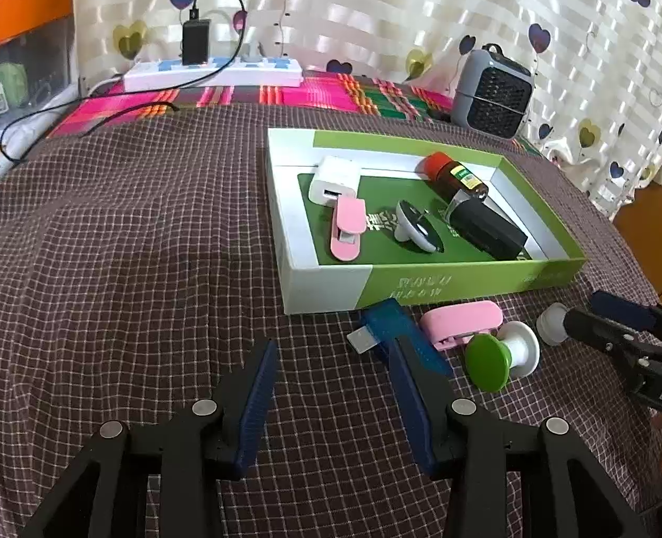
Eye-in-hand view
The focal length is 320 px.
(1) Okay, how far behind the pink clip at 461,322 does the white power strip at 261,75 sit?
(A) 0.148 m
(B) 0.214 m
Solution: B
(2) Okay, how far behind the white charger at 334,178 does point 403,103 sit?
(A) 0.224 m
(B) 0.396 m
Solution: A
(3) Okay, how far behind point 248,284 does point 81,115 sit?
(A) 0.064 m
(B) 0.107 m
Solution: B
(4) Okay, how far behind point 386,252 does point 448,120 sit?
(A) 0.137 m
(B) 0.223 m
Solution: B
